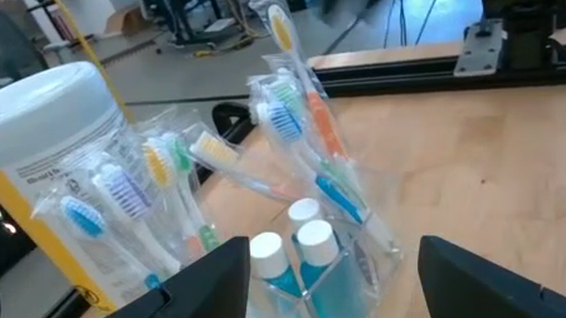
1. Tell which is farther away: point x=551, y=260 or point x=506, y=311.
point x=551, y=260
2. 0.7 metres: is point x=110, y=122 farther than that from the camera? (yes/no)
no
3. what's the real distance point x=365, y=294 to point x=188, y=57
[metres]
4.577 metres
4. Camera distance of point x=365, y=294? [metres]
0.297 metres
5. Distance, point x=551, y=260 to point x=506, y=311? [metres]
0.280 metres
6. Tell me the distance from the camera to point x=74, y=112. [metres]
0.268 metres
